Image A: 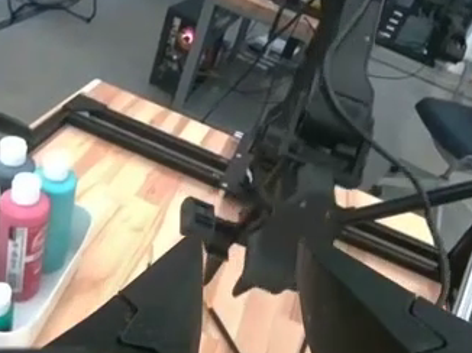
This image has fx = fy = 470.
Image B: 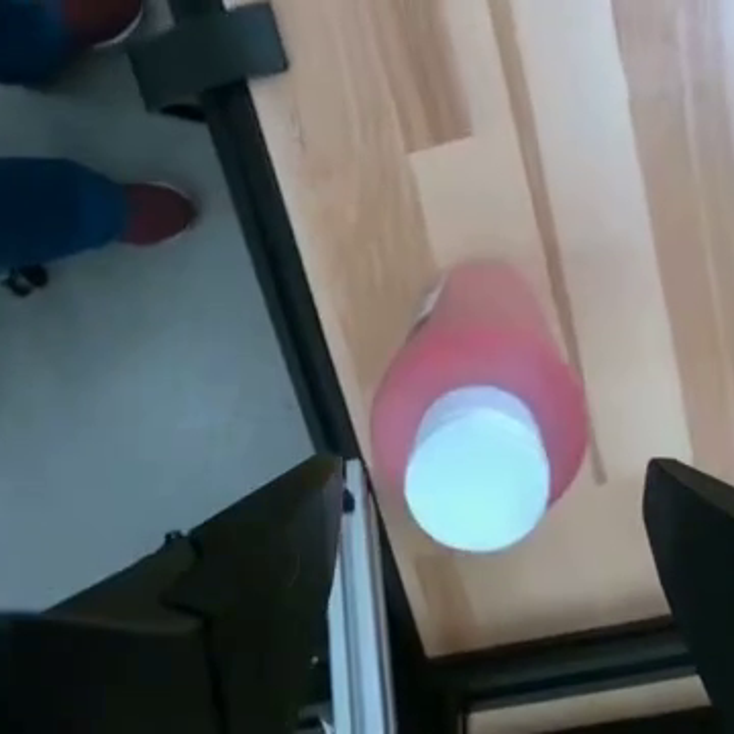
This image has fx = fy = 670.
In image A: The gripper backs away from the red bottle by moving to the right.
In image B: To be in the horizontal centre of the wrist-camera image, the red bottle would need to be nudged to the left.
